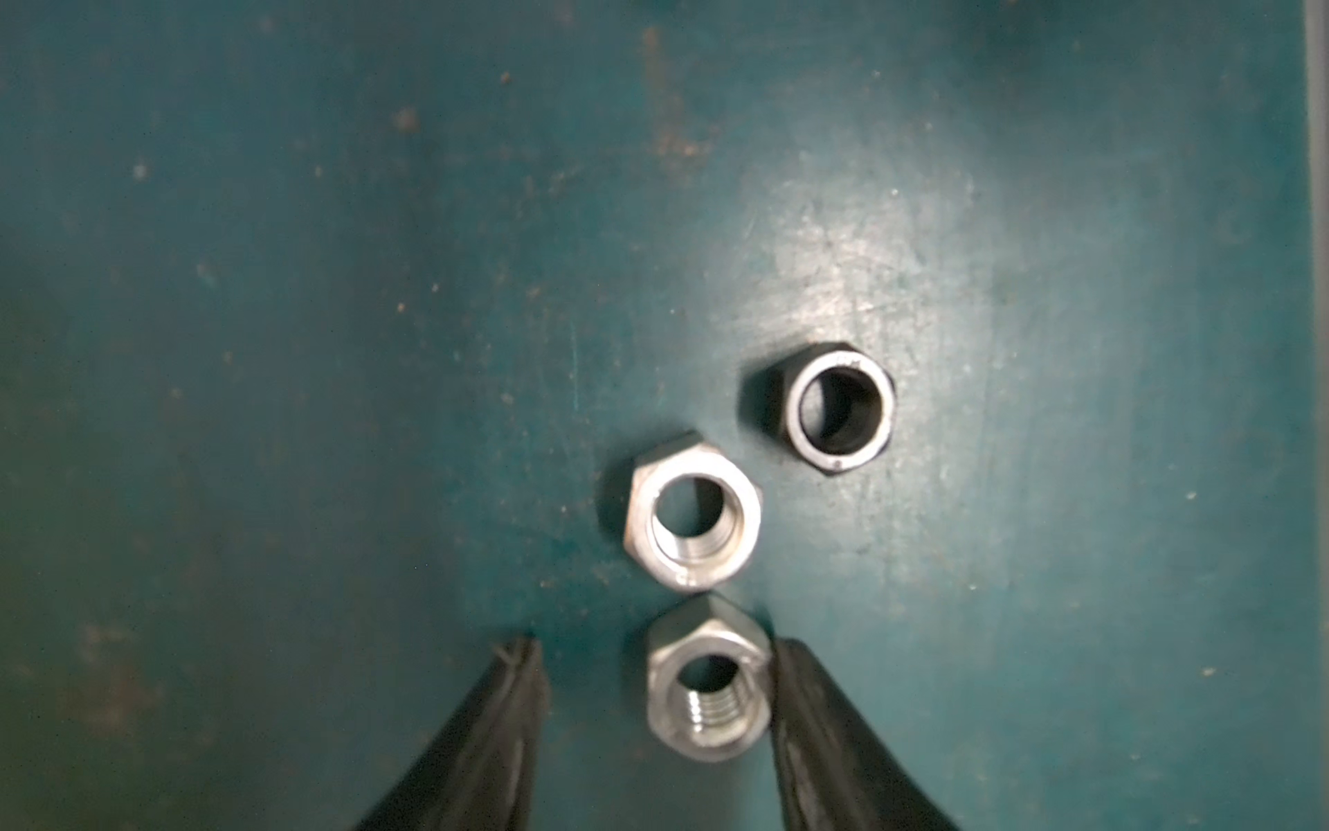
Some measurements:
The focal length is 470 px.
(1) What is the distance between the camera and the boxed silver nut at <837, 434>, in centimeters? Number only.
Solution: 9.0
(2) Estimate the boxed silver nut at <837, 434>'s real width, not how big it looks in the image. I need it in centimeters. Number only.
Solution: 2.0
